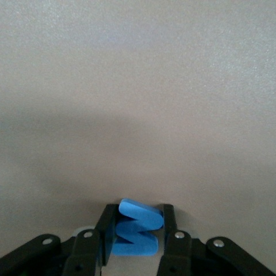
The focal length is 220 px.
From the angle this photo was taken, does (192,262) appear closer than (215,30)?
Yes

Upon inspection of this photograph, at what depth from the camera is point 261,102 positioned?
0.131 m

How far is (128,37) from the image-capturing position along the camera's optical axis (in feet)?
0.428

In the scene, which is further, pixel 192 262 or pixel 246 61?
pixel 246 61

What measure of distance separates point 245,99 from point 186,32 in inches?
2.08

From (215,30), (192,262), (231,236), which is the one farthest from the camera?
(231,236)

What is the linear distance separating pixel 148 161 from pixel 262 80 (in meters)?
0.086

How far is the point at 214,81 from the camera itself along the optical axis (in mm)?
131

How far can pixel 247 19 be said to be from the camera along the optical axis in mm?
124

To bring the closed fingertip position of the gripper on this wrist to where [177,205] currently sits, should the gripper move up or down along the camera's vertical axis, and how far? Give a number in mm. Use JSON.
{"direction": "up", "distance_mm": 19}

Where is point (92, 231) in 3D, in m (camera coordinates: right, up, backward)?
(-0.025, -0.050, -0.121)

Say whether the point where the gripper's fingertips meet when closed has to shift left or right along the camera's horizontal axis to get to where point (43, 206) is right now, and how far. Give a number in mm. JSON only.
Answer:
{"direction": "left", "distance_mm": 64}

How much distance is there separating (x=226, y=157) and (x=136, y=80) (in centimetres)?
7.4

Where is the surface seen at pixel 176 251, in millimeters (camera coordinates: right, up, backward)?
(18, -51, -99)

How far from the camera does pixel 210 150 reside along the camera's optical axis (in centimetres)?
13.8

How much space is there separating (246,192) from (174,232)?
58 millimetres

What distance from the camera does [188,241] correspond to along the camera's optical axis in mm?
111

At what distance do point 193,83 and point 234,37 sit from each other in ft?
0.114

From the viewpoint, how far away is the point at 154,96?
13.5 centimetres

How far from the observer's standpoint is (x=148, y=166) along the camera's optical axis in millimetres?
143

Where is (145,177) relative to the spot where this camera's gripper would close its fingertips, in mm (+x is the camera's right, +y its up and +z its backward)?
(4, 39, 20)

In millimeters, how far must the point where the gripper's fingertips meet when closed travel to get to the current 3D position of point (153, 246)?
26

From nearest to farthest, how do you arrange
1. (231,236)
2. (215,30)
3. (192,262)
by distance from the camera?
(192,262) < (215,30) < (231,236)

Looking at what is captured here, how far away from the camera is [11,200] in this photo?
0.499 feet

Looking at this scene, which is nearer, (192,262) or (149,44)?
(192,262)

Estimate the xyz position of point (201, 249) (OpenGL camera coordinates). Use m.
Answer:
(0.032, -0.057, -0.110)
